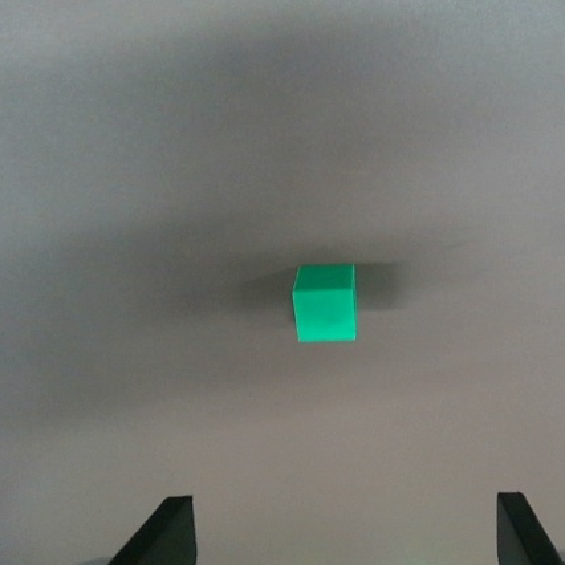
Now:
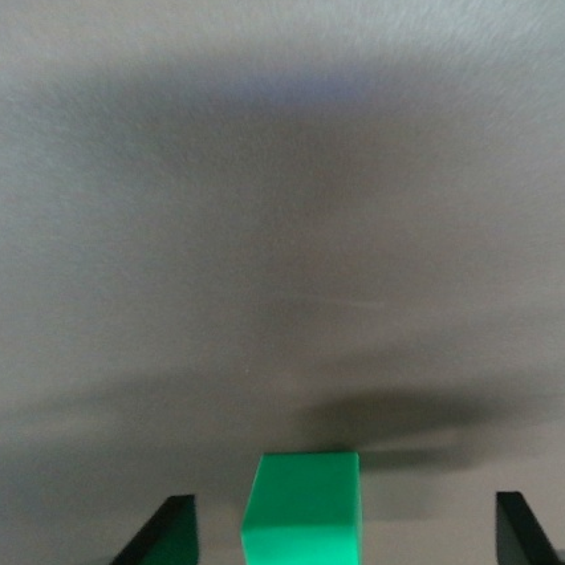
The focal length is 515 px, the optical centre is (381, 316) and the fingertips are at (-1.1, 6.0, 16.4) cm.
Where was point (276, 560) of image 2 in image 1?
[310, 310]
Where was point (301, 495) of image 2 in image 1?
[323, 279]
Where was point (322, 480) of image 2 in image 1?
[333, 274]
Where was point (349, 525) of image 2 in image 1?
[350, 289]
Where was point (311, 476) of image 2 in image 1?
[328, 272]
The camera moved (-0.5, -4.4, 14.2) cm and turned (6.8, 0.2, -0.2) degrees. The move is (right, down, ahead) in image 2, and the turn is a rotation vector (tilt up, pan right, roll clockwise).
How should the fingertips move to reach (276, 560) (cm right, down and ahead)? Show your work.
In image 1: (310, 310)
Lens distortion: small
With the camera's turn undone = (310, 310) rotated by (-6.8, -0.2, 0.2) degrees = (308, 371)
Disparity in y = 371 − 560 = -189 px
Pixels from centre = 371 − 316 = 55 px
Depth = (focal length × move down − pixels from centre × move ahead) / disparity = (515 × (-4.4) − 55 × 14.2) / (-189) = (-2266 − 781) / (-189) = -3047 / (-189) = 16.1 cm
Right of the camera = (x − centre x) × depth / focal length = (276 − 381) × 16.1 / 515 = -3.3 cm
Down from the camera = (y − centre y) × depth / focal length = (560 − 316) × 16.1 / 515 = 7.6 cm
Offset = (right, down, depth) − fingertips = (-3.3, 7.6, 16.1) − (-1.1, 6.0, 16.4) = (-2.2, 1.6, -0.3) cm
Between the fingers? maybe
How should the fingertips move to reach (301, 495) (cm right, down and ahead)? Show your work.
In image 1: (323, 279)
Lens distortion: small
With the camera's turn undone = (323, 279) rotated by (-6.8, -0.2, 0.2) degrees = (321, 340)
Disparity in y = 340 − 495 = -155 px
Pixels from centre = 340 − 316 = 24 px
Depth = (focal length × move down − pixels from centre × move ahead) / disparity = (515 × (-4.4) − 24 × 14.2) / (-155) = (-2266 − 340.8) / (-155) = -2606.8 / (-155) = 16.8 cm
Right of the camera = (x − centre x) × depth / focal length = (301 − 381) × 16.8 / 515 = -2.6 cm
Down from the camera = (y − centre y) × depth / focal length = (495 − 316) × 16.8 / 515 = 5.8 cm
Offset = (right, down, depth) − fingertips = (-2.6, 5.8, 16.8) − (-1.1, 6.0, 16.4) = (-1.5, -0.2, 0.4) cm
Between the fingers? yes
